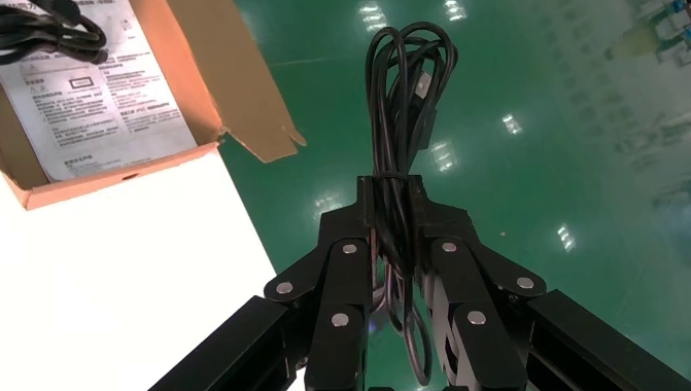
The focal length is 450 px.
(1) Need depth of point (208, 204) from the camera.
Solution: ~526 millimeters
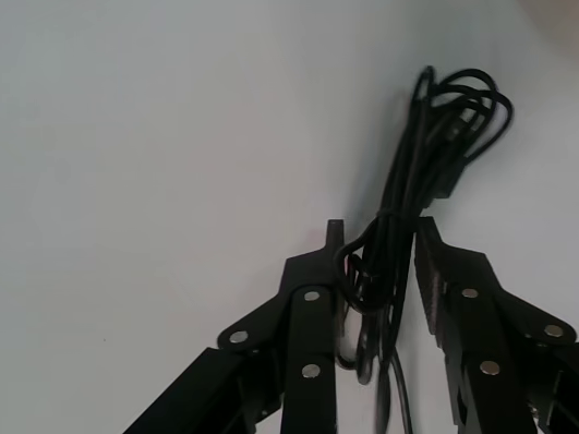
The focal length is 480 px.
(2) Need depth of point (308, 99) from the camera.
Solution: ~194 millimeters
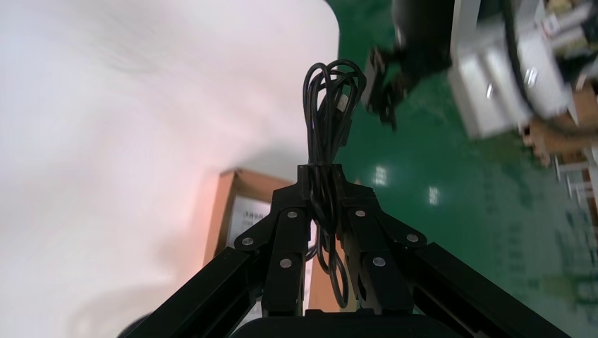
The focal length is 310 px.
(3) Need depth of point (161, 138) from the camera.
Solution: ~376 millimeters
